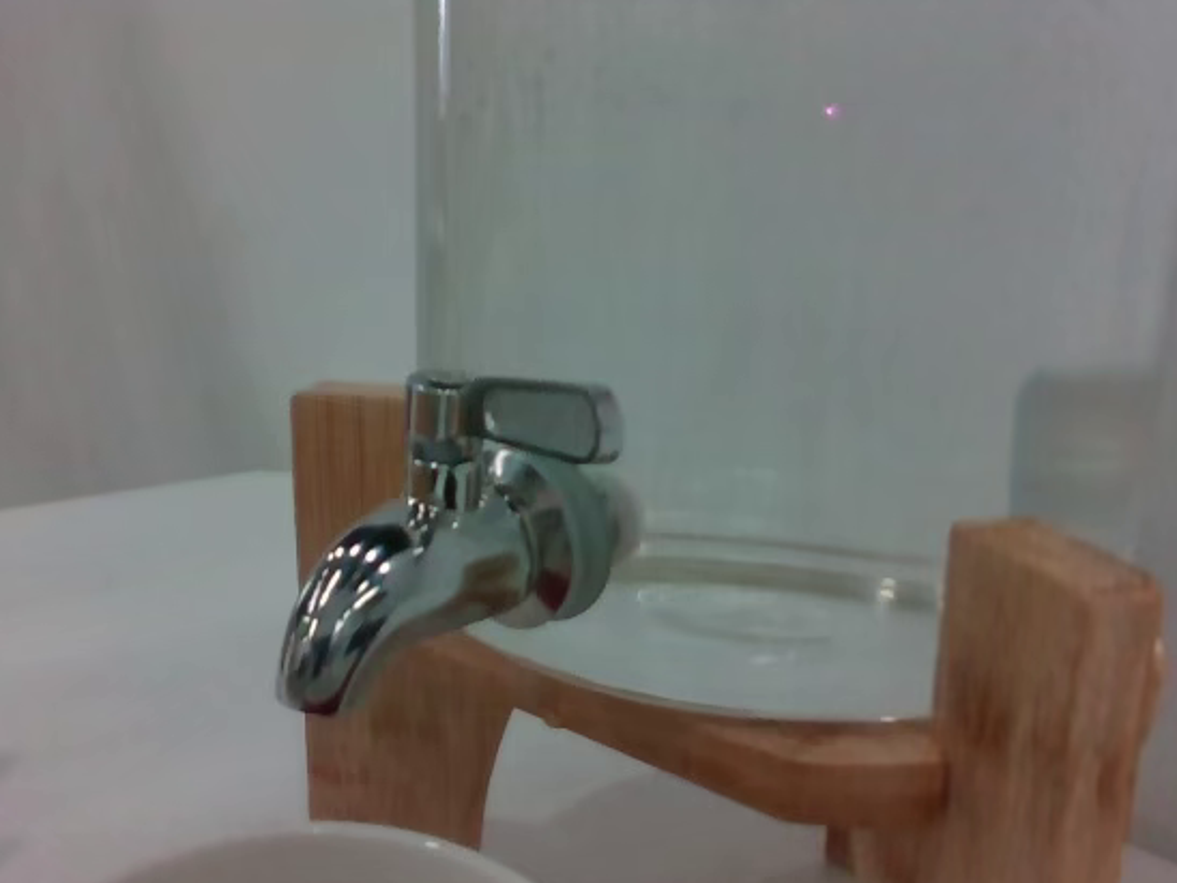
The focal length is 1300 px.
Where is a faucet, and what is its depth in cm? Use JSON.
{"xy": [499, 531], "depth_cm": 23.3}
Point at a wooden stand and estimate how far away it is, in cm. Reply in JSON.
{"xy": [978, 819], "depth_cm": 22.1}
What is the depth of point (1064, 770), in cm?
20.4
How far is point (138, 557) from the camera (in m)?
0.67
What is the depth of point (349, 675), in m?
0.22
